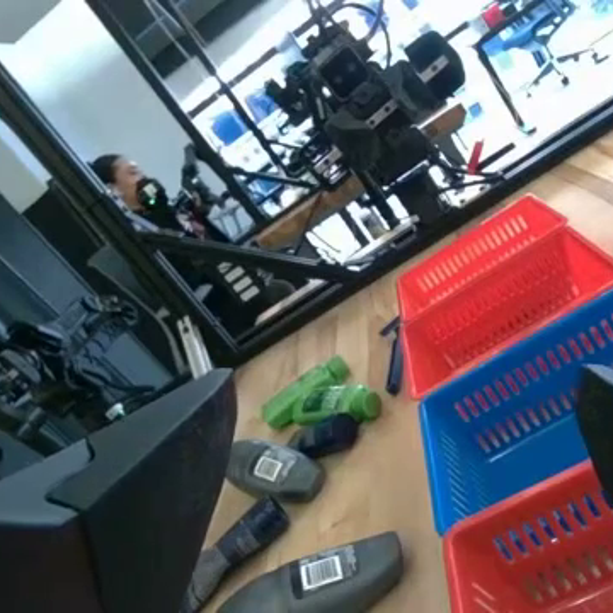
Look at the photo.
Prompt: alignment move for the blue basket near column 503, row 441?
Response: Right by 7.3 cm; down by 14.6 cm.

Prompt: Fingertips: closer than 40 cm to the red basket near column 523, row 269? (yes/no)
Response: Yes.

Prompt: Approach-axis distance from fingertips to the blue basket near column 503, row 441, please.
Response: 19.8 cm.

